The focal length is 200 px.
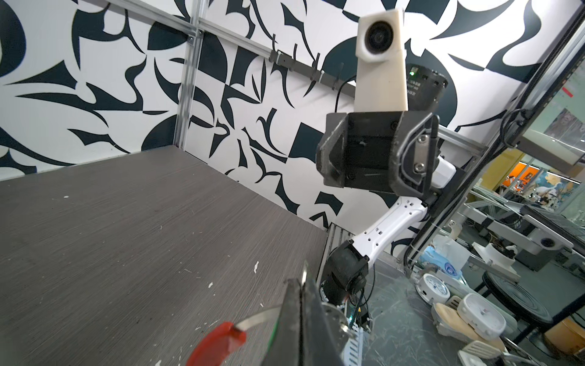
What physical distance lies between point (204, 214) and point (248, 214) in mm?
132

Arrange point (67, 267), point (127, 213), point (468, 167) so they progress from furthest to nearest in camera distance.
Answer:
point (468, 167) → point (127, 213) → point (67, 267)

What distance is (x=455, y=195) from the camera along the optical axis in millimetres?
621

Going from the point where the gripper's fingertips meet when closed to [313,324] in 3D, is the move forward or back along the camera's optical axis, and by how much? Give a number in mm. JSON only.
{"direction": "back", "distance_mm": 28}

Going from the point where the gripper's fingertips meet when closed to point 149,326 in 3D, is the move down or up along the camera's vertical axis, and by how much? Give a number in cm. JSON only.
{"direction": "down", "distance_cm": 18.0}

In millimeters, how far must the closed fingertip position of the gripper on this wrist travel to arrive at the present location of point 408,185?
109

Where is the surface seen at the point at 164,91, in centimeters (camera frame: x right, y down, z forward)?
(-49.7, -28.4, 74.7)

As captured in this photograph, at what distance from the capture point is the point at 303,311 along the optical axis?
0.239ft

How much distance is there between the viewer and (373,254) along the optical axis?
0.446 metres

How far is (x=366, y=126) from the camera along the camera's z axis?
0.616 ft

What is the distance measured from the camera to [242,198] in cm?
72.7

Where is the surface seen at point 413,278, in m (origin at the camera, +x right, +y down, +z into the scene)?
(0.386, 0.327, 0.695)

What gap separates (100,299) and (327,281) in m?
0.420

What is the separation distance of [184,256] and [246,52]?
639 mm

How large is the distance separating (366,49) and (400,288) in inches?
26.76

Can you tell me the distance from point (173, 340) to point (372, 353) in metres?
0.384

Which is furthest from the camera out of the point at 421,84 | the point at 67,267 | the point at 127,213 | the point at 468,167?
the point at 468,167

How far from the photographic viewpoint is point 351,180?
0.200 meters

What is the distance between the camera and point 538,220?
0.439 m

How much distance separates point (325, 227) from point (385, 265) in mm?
244

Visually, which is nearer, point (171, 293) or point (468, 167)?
point (171, 293)

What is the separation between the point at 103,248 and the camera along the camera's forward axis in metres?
0.407

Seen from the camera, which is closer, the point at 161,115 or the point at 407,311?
the point at 407,311

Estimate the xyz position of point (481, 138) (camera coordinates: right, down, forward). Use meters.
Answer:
(0.534, -0.101, 0.601)

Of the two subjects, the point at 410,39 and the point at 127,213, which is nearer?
the point at 127,213

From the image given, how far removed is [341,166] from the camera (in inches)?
7.50

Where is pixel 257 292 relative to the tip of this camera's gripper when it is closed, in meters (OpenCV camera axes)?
(-0.094, 0.192, 0.359)
